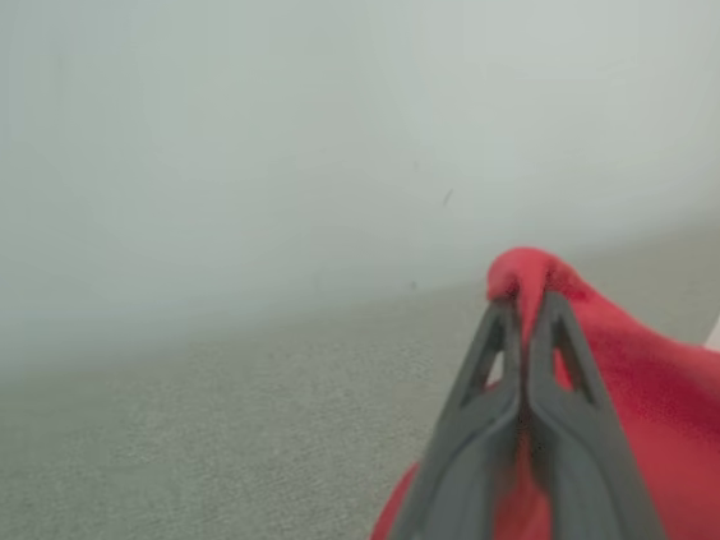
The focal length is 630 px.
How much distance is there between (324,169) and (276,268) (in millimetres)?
97

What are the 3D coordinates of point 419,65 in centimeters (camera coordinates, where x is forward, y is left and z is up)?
(51.3, -4.9, 16.8)

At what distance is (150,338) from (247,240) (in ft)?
0.373

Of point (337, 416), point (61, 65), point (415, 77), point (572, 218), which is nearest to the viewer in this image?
point (337, 416)

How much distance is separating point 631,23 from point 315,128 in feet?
1.034

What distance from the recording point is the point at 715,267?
539mm

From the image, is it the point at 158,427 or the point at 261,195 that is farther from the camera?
the point at 261,195

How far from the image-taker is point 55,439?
365mm

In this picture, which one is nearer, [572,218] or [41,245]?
[41,245]

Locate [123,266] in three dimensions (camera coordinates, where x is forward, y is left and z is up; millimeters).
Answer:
(521, 175, 2)

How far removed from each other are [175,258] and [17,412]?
17.5cm

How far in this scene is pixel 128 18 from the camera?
17.54 inches

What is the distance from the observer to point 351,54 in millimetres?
495

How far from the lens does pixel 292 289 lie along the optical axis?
57.5 cm

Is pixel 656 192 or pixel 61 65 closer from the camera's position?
pixel 61 65

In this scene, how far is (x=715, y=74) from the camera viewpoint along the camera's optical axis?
1.988 ft

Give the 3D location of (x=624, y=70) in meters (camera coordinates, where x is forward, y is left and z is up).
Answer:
(0.572, -0.259, 0.200)

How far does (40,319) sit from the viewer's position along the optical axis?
52.0cm

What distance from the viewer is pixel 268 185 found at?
0.524m

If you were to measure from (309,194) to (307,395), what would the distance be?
0.204 meters

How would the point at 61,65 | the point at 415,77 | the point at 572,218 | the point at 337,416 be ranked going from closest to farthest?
1. the point at 337,416
2. the point at 61,65
3. the point at 415,77
4. the point at 572,218

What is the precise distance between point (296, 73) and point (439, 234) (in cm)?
19.6

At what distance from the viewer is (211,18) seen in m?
0.459
